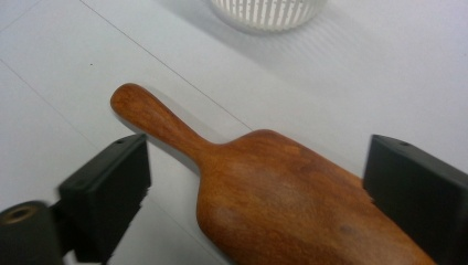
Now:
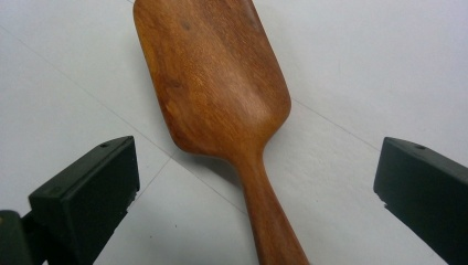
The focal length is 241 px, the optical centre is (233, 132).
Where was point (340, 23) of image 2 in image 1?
[408, 122]
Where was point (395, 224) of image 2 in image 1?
out of view
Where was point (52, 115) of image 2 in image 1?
hidden
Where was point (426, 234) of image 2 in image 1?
on the gripper
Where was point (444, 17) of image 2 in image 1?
out of view
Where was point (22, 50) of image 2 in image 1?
[64, 127]
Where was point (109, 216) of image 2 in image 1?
on the gripper
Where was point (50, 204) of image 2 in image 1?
on the gripper
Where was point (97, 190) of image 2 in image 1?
on the gripper
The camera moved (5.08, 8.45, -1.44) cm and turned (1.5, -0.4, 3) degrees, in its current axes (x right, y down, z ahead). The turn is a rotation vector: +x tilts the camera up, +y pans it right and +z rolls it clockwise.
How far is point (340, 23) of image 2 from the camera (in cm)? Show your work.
Match in image 1: (408, 122)
Lens distortion: small
Corrected for the turn = (408, 122) rotated by (-1.5, 0.4, -3) degrees = (410, 119)
Disparity in y = 119 - 23 = 96 px
Pixels from centre = 119 - 132 = -13 px
Depth = (focal length * move down - pixels from centre * move ahead) / disparity = (241 * 8.45 - (-13) * (-1.44)) / 96 = (2036.45 - 18.72) / 96 = 2017.73 / 96 = 21.0 cm
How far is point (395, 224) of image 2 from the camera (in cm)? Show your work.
Match in image 1: out of view, so can't triangulate
Depth ~ 16.1 cm
